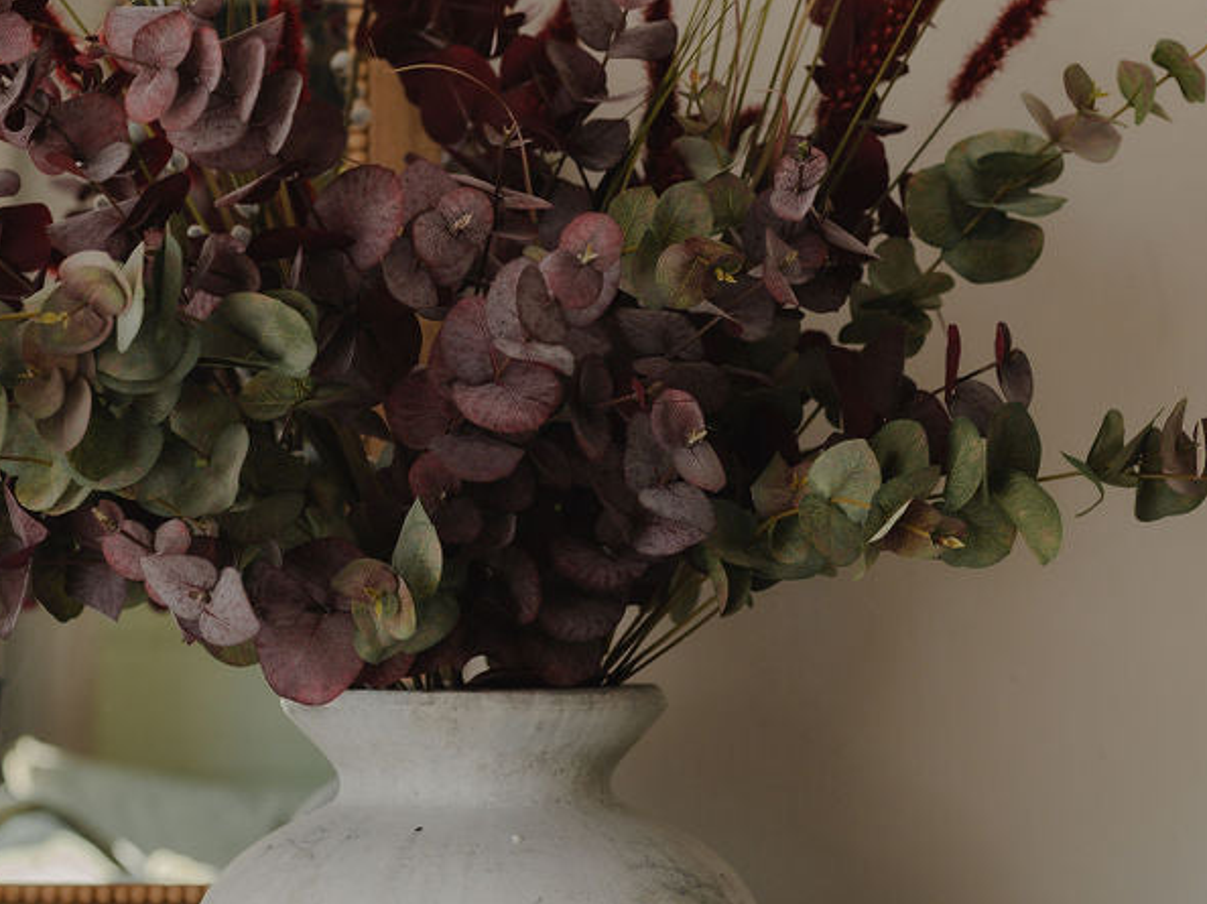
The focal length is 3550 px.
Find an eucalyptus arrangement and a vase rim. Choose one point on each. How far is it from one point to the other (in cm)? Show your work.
Eucalyptus arrangement: at (468, 297), depth ≈ 153.9 cm
Vase rim: at (490, 699), depth ≈ 162.2 cm
Difference in the image plane ≈ 18.2 cm
Depth difference = 162.2 − 153.9 = 8.3 cm
Straight-line distance = √(difference in the image plane² + depth difference²) = √(18.2² + 8.3²) = 20.0 cm
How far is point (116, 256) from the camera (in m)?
1.534
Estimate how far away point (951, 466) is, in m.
1.583
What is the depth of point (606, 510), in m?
1.582
